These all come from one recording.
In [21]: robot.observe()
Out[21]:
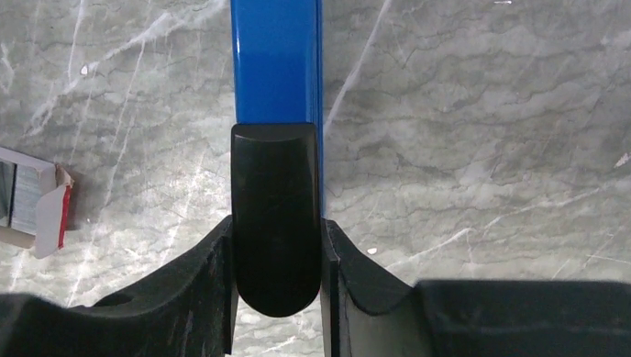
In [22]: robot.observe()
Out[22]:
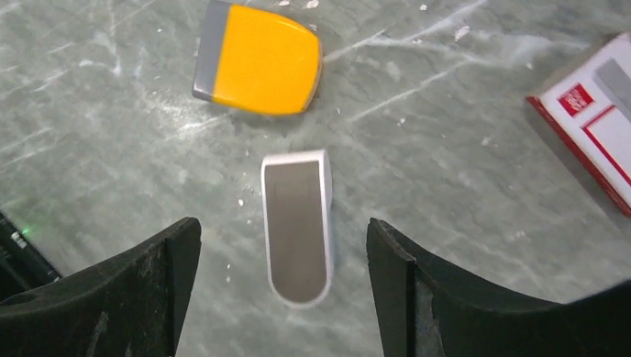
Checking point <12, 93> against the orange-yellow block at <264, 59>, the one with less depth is the orange-yellow block at <264, 59>.
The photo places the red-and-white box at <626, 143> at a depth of 16.1 centimeters.
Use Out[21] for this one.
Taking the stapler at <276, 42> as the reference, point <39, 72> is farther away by 4.0 centimeters.
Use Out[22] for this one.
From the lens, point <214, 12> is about 16.7 centimeters away.
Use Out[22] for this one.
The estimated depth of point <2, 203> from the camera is 22.8 centimeters.
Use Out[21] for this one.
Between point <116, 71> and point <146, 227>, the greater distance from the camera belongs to point <146, 227>.
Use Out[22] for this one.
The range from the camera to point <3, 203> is 22.8 centimeters.
